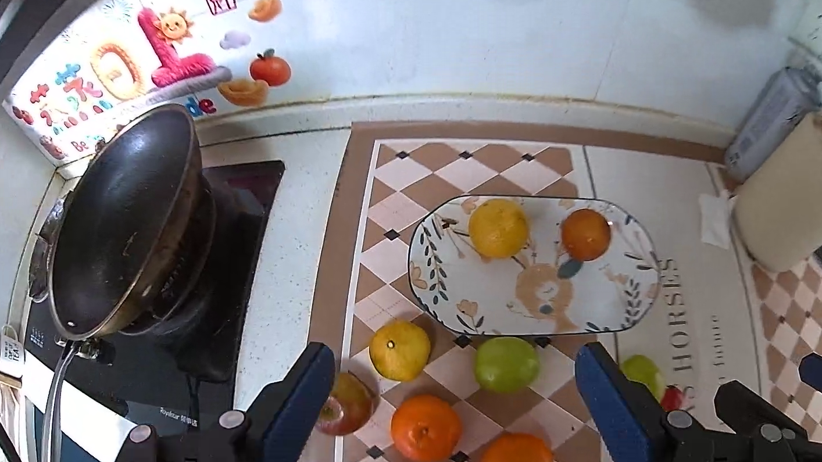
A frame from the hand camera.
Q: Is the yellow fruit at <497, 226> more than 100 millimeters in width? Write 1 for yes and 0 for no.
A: 0
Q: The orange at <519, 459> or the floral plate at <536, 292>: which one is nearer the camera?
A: orange
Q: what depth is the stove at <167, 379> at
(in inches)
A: 12.6
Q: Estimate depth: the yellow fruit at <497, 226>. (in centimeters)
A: 33.9
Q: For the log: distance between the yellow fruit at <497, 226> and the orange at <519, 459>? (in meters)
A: 0.216
